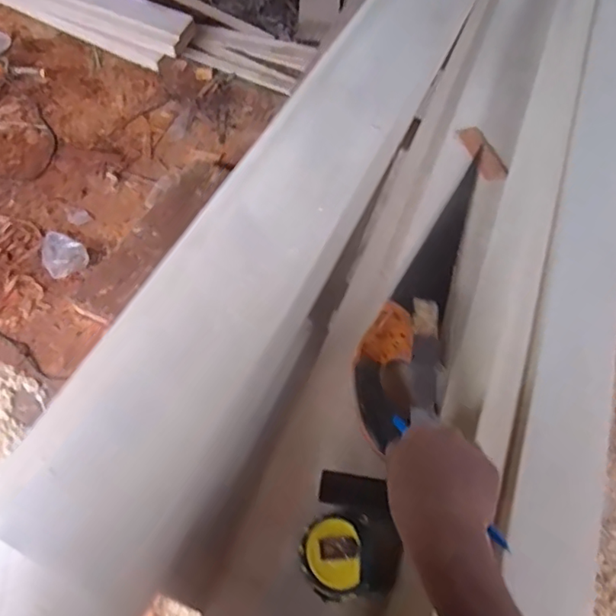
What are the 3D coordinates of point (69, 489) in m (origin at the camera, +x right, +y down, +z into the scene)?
(-0.206, 0.157, 0.458)

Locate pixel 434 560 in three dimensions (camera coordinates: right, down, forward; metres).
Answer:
(0.091, 0.181, 0.380)

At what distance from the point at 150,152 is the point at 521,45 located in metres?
1.497

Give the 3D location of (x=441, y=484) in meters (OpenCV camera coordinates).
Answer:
(0.101, 0.134, 0.400)

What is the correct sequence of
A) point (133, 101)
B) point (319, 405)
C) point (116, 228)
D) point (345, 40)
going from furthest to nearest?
point (133, 101) → point (116, 228) → point (345, 40) → point (319, 405)

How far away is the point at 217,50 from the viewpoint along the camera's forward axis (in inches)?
98.03

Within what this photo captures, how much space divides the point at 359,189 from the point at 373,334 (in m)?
0.203

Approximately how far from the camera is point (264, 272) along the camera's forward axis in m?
0.595

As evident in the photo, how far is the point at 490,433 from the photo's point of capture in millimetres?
508

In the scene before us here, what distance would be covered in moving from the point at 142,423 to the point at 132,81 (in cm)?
221.5

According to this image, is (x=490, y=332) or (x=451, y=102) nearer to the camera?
(x=490, y=332)

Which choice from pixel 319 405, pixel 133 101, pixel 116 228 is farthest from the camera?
pixel 133 101

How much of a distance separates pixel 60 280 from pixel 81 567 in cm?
142.6

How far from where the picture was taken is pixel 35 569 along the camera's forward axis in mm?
443

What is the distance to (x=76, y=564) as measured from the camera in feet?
1.483

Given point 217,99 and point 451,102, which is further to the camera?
point 217,99

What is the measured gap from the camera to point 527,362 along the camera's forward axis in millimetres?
558

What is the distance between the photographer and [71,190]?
6.504 ft

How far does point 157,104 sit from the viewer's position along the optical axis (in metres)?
2.259

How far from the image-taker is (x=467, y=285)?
639mm

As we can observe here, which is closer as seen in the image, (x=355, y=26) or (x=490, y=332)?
(x=490, y=332)

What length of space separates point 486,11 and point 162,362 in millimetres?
1032

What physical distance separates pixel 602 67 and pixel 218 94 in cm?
171.8
